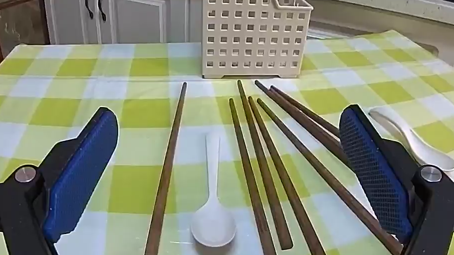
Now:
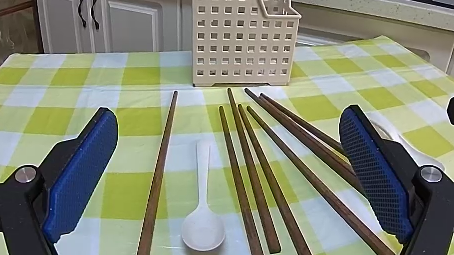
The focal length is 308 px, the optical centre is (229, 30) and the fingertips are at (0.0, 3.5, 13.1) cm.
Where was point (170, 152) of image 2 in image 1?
[180, 145]
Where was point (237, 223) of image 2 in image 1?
[248, 218]
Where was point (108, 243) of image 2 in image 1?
[114, 238]
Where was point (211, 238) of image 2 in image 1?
[222, 233]
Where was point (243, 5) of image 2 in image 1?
out of view
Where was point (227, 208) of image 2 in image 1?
[237, 202]
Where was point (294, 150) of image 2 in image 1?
[305, 143]
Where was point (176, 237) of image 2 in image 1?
[186, 232]
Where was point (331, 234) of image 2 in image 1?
[343, 229]
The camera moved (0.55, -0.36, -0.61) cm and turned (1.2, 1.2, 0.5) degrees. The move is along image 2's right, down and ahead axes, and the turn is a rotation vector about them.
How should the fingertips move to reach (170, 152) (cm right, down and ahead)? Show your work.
Match in image 1: (180, 145)
Lens distortion: too large to triangulate
Depth ≈ 29.1 cm
Right of the camera ≈ -5.9 cm
Down from the camera ≈ 12.4 cm
Offset = (right, down, depth) - fingertips = (-5.9, 12.4, 29.1) - (0.0, 3.5, 13.1) = (-5.9, 8.9, 16.0) cm
Between the fingers? no
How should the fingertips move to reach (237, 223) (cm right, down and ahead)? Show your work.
Match in image 1: (248, 218)
Lens distortion: too large to triangulate
Depth ≈ 21.1 cm
Right of the camera ≈ 0.6 cm
Down from the camera ≈ 15.5 cm
Offset = (right, down, depth) - fingertips = (0.6, 15.5, 21.1) - (0.0, 3.5, 13.1) = (0.6, 12.0, 8.0) cm
Between the fingers? no
